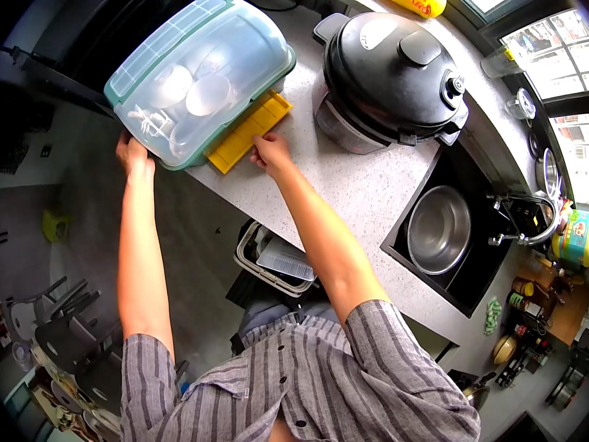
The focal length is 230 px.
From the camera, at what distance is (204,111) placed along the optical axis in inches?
16.26

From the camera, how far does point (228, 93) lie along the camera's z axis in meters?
0.39

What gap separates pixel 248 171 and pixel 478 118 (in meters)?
0.64

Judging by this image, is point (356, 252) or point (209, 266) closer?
point (356, 252)

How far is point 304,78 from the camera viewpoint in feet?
1.71

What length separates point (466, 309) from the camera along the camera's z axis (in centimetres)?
67.6

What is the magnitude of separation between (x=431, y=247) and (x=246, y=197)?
73.2cm

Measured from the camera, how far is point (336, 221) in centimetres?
35.3

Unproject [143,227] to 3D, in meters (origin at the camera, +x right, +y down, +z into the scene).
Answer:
(-0.245, 0.010, 0.309)

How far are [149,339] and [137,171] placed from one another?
0.28 meters

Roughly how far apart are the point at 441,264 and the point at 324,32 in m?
0.86

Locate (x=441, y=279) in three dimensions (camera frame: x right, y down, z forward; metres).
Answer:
(0.651, 0.257, 0.830)

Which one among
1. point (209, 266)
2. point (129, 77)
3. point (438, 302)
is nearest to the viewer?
point (129, 77)

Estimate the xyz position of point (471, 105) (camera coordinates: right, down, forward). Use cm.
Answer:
(45.4, -30.2, 39.6)

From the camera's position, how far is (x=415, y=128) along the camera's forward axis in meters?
0.32

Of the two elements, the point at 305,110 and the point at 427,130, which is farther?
the point at 305,110

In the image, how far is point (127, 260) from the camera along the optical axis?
0.910 feet

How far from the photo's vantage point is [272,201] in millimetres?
561

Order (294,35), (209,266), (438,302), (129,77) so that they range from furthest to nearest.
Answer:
(209,266) > (438,302) > (294,35) > (129,77)

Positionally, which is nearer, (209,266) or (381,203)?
(381,203)

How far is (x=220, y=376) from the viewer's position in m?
0.23

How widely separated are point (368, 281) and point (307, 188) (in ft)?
0.62

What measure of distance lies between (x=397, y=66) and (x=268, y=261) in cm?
55.6
